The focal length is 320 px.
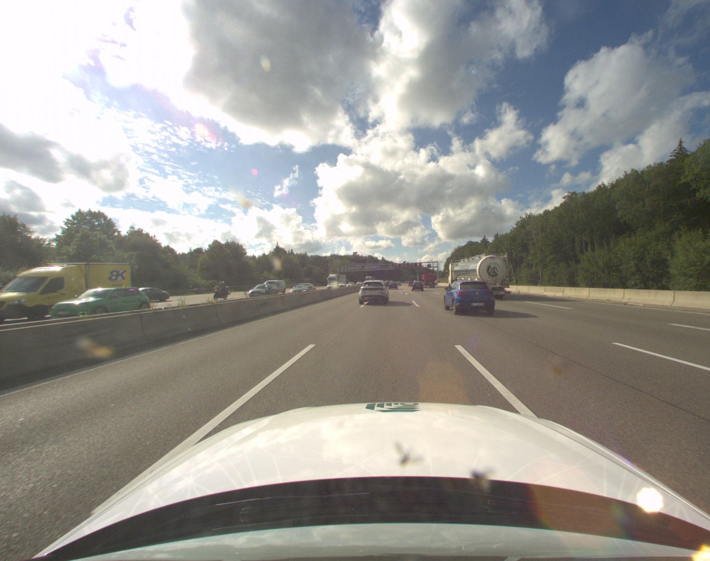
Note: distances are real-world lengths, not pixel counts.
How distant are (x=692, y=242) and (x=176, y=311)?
48.0m

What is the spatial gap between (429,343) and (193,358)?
5124 millimetres

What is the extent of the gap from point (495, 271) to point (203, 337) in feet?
65.9

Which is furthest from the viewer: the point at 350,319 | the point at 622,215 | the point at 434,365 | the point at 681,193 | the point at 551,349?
the point at 622,215

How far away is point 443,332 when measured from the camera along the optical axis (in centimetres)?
933

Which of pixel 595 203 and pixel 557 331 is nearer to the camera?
pixel 557 331

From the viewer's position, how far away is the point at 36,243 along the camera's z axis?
5845cm

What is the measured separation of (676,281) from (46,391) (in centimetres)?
4648

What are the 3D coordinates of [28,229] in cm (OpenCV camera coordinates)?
(-5210, -813, 5832)

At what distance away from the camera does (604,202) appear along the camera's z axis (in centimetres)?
4837

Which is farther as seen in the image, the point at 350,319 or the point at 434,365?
the point at 350,319

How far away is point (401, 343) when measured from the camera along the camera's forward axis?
26.1 ft

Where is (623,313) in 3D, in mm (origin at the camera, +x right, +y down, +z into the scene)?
(11505, 1388, 12752)

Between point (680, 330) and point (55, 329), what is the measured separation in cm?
1497

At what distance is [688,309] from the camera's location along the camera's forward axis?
1314 centimetres

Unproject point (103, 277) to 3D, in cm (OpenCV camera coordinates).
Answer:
(-1411, -18, 2008)

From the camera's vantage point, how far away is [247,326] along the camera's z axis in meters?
12.0

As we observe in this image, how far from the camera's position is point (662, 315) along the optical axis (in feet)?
37.8

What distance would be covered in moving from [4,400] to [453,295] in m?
13.3

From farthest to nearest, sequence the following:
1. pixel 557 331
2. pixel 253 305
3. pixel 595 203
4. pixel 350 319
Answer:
1. pixel 595 203
2. pixel 253 305
3. pixel 350 319
4. pixel 557 331

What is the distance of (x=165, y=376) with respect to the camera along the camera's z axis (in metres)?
5.80

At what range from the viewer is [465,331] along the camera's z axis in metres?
9.39

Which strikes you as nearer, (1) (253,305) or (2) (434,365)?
(2) (434,365)
